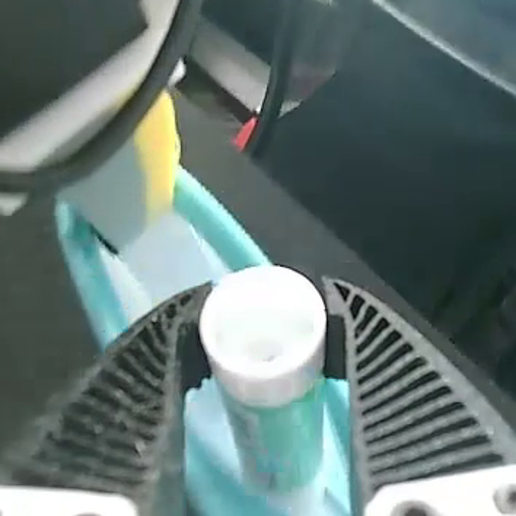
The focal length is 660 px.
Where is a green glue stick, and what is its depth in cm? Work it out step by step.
Position in the image: (268, 403)
Opposite edges: (219, 392), (322, 392)
Span in the image = 322 - 219 = 103 px
Real span: about 2.1 cm
Depth = focal length * real span / span in the image = 660 * 2.1 / 103 = 13.5 cm
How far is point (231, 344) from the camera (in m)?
0.122
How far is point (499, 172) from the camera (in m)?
0.699
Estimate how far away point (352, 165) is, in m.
0.790
